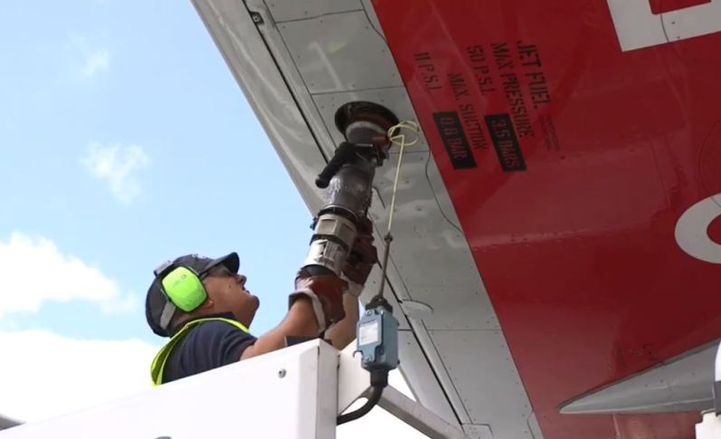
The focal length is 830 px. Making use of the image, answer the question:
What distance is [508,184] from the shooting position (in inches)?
114

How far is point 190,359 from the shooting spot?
7.66ft

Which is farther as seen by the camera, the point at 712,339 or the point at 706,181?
the point at 712,339

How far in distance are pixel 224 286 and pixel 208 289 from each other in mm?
57

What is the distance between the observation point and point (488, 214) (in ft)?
9.95

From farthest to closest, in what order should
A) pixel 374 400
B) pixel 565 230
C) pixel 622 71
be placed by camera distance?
pixel 565 230, pixel 622 71, pixel 374 400

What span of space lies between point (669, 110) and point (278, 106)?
4.35 feet

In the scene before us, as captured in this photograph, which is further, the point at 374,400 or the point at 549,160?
the point at 549,160

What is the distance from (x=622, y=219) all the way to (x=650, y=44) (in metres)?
0.73

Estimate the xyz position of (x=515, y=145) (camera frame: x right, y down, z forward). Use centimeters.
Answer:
(52, -25, 276)

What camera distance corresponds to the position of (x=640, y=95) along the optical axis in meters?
2.58

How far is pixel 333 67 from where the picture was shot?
2748mm

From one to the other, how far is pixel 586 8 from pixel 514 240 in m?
0.99

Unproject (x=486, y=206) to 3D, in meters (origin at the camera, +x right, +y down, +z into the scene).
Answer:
(0.46, -0.05, 3.01)

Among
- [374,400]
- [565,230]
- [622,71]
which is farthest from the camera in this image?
[565,230]

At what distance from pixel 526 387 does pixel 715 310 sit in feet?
3.20

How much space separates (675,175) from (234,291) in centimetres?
156

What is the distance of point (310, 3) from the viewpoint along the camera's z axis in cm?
259

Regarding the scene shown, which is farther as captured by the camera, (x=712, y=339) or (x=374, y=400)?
(x=712, y=339)

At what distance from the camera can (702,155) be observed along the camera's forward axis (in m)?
2.72

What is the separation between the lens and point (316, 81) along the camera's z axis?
2.81 metres

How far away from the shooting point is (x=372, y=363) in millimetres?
1666

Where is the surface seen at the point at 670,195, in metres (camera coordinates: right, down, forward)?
(1.07, -0.08, 2.85)
